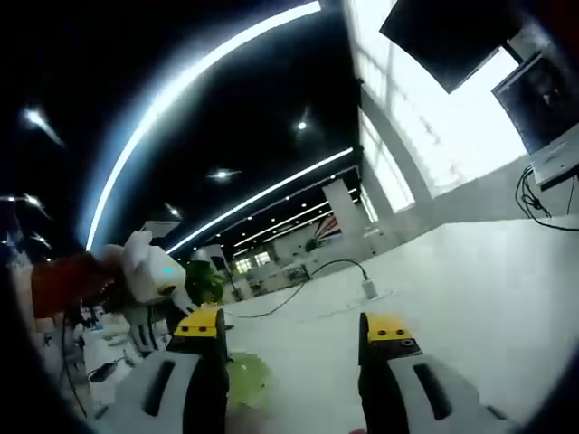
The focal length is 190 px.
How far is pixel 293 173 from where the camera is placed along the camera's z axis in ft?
13.936

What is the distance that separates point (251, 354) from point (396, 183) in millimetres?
3284

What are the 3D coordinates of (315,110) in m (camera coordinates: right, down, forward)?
(0.228, -1.810, 2.679)

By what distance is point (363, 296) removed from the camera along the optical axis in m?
0.508

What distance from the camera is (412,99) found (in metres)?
1.196

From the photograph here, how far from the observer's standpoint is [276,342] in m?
0.405

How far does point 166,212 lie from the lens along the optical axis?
3.389 m

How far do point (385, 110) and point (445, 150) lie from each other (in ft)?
3.454

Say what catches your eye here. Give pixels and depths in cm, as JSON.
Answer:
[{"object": "green lid", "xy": [244, 380], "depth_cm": 16.0}, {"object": "plug", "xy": [366, 287], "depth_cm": 46.3}]

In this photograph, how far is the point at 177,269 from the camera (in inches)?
6.98

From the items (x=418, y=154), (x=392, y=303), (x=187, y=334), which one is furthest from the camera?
(x=418, y=154)

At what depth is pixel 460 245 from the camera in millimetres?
444

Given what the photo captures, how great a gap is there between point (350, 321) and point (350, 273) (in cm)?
52.3

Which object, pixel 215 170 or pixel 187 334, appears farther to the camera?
pixel 215 170

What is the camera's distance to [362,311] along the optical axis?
1.327 feet

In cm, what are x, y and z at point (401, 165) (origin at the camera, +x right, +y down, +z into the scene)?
(135.2, -78.1, 225.0)

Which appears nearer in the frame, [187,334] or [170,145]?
[187,334]

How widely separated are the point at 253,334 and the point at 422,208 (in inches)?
93.89
